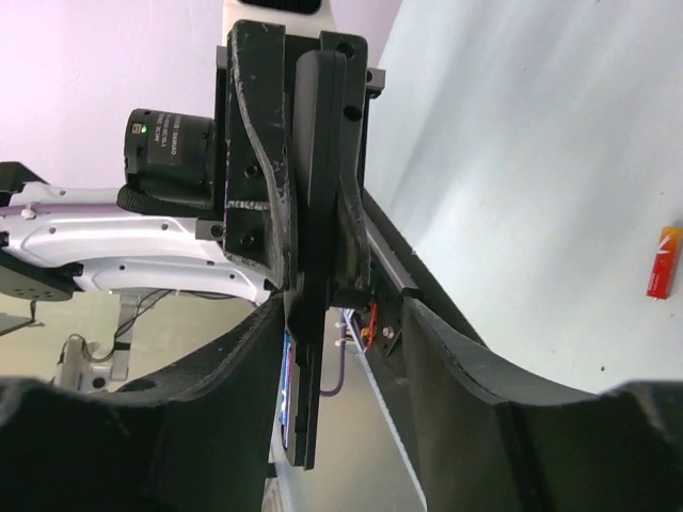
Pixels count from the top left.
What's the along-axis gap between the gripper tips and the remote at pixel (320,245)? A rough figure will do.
6 millimeters
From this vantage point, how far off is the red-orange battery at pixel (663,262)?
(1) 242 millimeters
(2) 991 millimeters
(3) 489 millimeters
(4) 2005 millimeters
1
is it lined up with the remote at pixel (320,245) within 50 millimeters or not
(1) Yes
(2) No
1
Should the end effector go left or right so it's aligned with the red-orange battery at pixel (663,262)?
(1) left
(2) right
2
